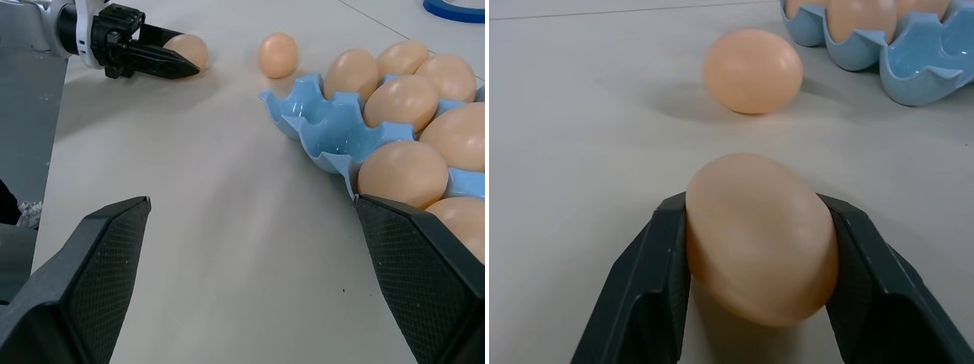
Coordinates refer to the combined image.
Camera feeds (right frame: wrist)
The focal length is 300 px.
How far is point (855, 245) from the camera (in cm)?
6.8
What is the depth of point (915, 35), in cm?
17.5
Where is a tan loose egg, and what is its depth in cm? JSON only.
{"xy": [763, 235], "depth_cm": 7.1}
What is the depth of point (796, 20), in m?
0.208
